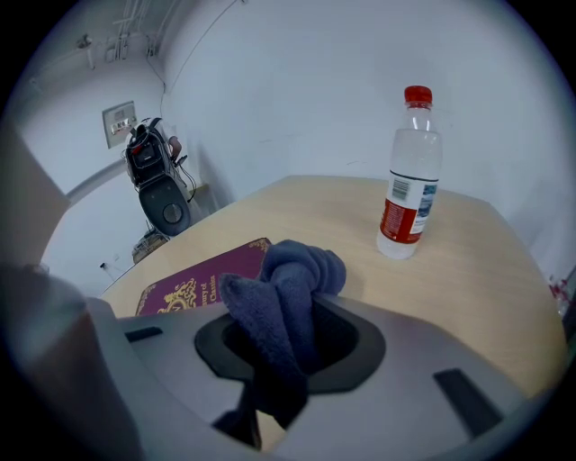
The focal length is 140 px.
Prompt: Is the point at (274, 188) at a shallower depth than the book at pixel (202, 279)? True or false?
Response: False.

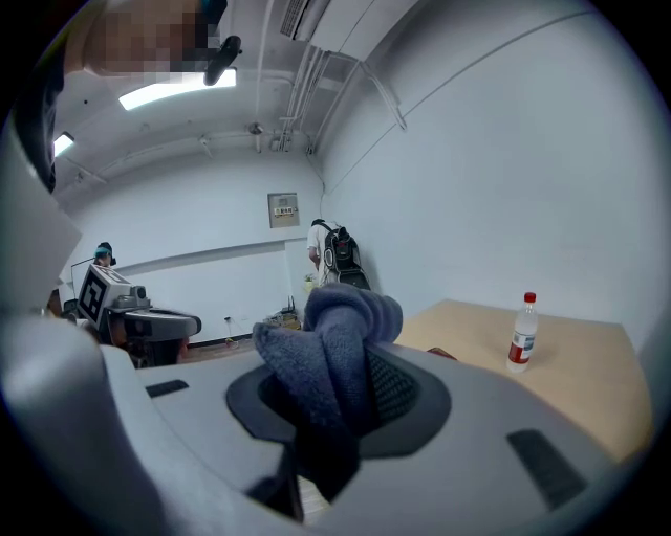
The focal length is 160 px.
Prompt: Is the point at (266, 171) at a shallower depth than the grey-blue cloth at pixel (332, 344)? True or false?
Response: False.

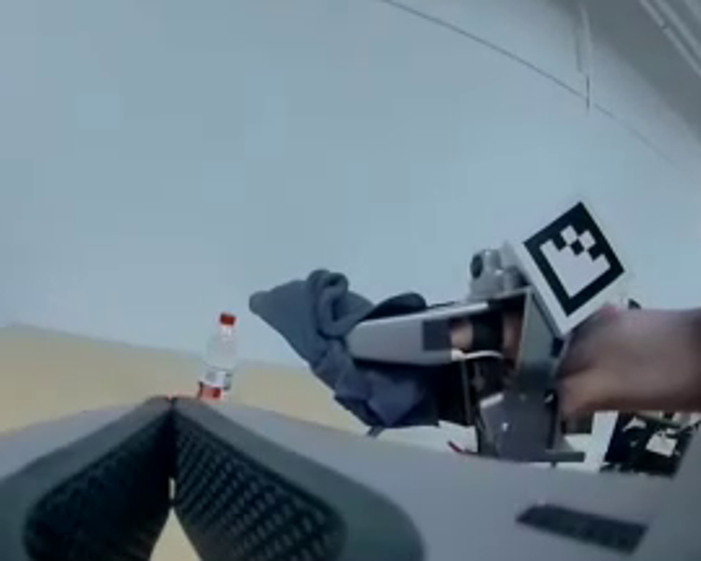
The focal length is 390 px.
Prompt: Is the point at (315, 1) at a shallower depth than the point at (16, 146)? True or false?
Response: False.

